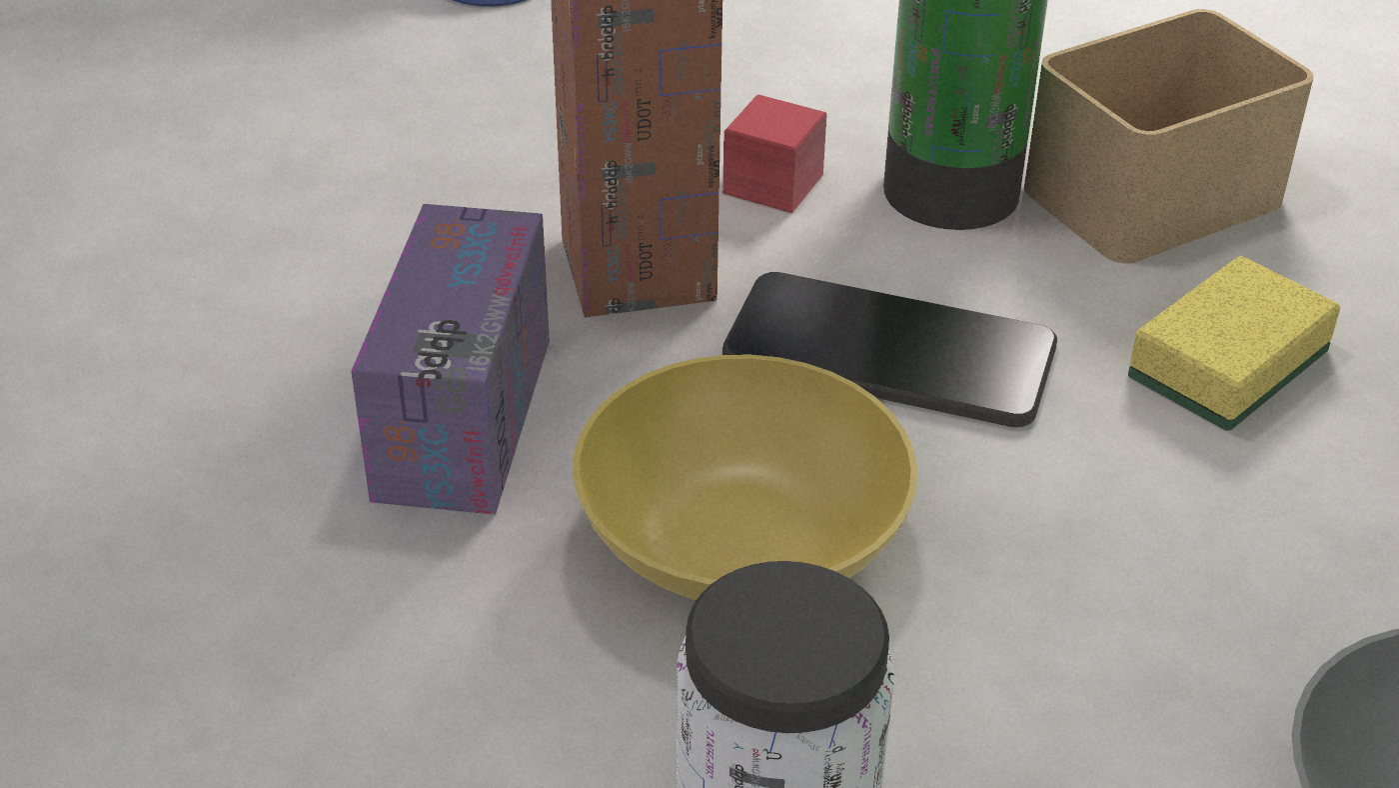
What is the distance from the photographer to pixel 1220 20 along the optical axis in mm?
1047

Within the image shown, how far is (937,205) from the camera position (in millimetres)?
1020

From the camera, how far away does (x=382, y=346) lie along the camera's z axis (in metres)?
0.82

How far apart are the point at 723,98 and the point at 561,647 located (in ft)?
1.46

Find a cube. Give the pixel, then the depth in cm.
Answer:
(773, 153), 101.8 cm

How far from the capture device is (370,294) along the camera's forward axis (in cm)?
97.8

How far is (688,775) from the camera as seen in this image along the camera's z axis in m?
0.68

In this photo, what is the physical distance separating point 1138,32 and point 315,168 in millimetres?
464

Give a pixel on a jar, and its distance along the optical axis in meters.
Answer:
[783,682], 0.640 meters

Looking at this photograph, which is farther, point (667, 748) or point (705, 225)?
point (705, 225)

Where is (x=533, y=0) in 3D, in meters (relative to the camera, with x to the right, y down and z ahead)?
(-0.107, -0.254, 1.219)

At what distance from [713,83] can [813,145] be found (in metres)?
0.15

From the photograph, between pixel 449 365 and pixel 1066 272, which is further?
pixel 1066 272

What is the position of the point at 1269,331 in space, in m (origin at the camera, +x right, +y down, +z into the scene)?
(0.276, -0.030, 0.914)

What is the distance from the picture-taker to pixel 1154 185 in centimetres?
97.6

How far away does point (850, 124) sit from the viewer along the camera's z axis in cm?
110.8

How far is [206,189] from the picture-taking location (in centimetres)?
105.1

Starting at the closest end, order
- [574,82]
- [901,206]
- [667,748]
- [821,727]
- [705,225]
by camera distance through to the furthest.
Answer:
[821,727], [667,748], [574,82], [705,225], [901,206]

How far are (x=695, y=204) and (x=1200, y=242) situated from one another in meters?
0.29
